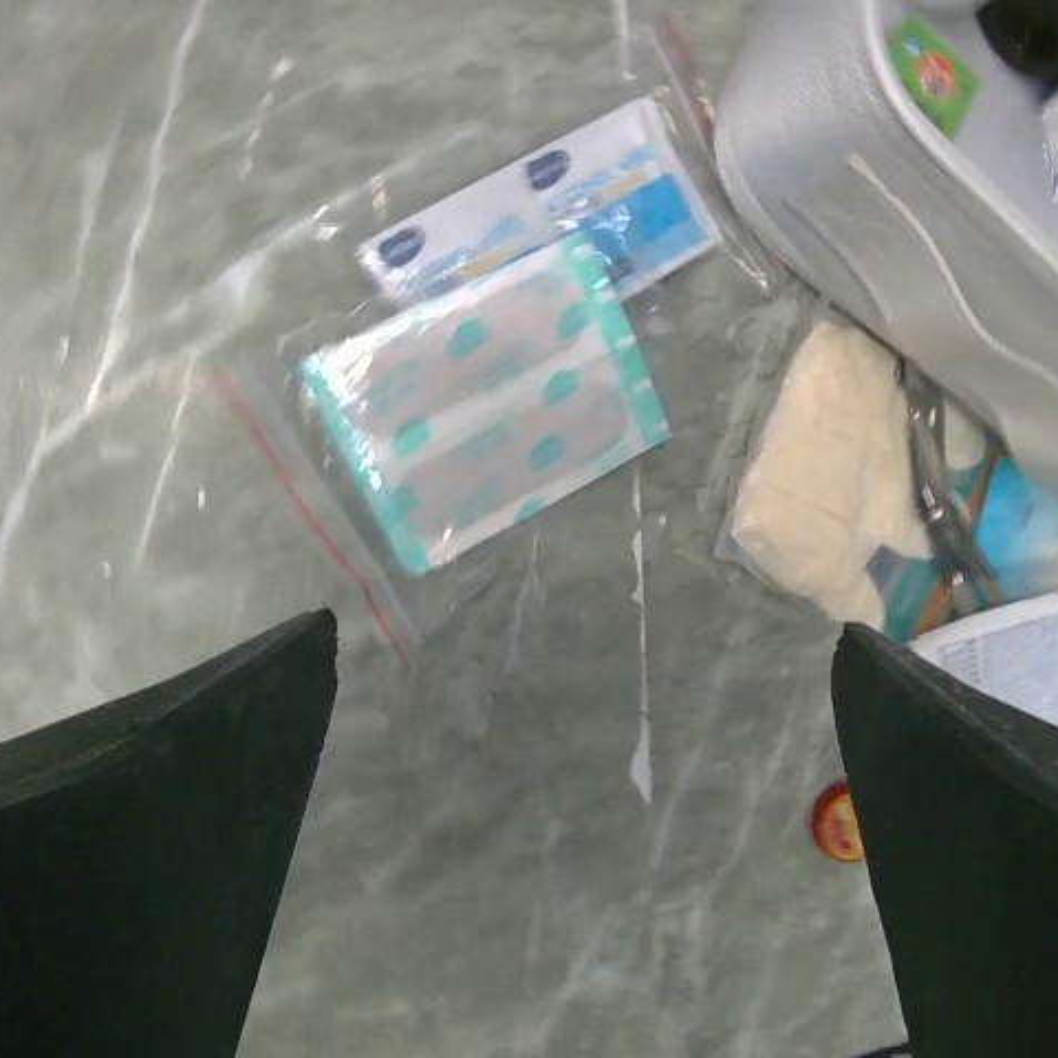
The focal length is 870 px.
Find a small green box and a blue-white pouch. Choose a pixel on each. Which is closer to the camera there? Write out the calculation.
Small green box: at (935, 76), depth ≈ 27.8 cm
Blue-white pouch: at (499, 395), depth ≈ 24.0 cm
Depths: 24.0 < 27.8
Closer to the camera: blue-white pouch
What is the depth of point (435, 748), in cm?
25.2
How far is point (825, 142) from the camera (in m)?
0.227
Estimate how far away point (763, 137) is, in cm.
24.8
